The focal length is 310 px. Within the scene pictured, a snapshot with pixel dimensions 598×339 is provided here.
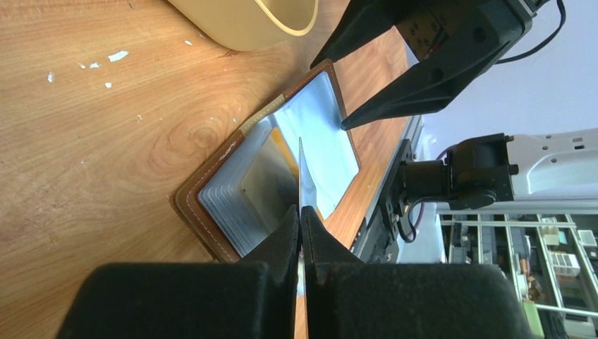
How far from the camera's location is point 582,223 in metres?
4.326

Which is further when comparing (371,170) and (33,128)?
(371,170)

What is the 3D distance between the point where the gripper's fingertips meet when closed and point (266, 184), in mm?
29

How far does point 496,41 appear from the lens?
14.5cm

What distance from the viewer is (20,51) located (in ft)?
0.307

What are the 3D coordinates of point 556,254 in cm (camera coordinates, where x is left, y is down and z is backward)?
(-325.3, 105.8, -388.8)

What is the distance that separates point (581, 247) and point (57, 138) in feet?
18.063

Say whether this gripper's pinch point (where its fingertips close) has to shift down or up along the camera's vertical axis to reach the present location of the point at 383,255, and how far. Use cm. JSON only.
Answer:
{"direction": "down", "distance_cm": 8.3}

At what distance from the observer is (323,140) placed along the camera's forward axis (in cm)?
22.3

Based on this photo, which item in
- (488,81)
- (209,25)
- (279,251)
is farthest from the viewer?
(488,81)

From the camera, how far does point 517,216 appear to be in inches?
187.03

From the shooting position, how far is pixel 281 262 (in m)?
0.079

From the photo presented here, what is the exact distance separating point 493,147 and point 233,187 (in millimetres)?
363

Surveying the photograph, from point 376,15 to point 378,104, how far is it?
6.4 centimetres

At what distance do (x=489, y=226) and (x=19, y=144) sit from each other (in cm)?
564.5

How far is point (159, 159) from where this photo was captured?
0.132 meters

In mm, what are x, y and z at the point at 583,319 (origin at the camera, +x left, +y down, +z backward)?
(-2924, 1536, -3163)

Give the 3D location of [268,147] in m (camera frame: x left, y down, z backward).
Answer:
(0.021, -0.014, -0.174)

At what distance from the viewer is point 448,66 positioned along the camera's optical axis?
17.1cm

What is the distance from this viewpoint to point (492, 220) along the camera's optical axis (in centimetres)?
484.2

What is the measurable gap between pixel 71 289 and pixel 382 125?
39.2 centimetres

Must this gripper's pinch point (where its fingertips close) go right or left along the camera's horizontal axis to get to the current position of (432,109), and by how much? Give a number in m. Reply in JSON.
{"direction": "right", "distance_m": 0.095}

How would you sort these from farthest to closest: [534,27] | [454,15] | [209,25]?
[534,27]
[454,15]
[209,25]

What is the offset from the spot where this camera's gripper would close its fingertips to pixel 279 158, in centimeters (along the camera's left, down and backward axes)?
(1.4, -2.7, -3.3)

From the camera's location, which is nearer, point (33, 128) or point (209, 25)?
point (33, 128)

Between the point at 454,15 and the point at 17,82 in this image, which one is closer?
the point at 17,82
